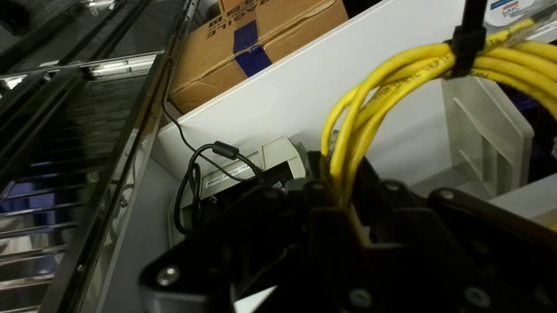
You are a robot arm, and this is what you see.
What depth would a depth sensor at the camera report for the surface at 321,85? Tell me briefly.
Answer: Estimated at 46.2 centimeters.
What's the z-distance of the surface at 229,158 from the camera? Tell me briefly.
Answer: Its depth is about 42.4 centimeters.
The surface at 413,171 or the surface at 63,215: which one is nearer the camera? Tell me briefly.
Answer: The surface at 63,215 is in front.
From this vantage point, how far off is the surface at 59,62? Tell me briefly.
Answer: About 67.4 centimeters from the camera.
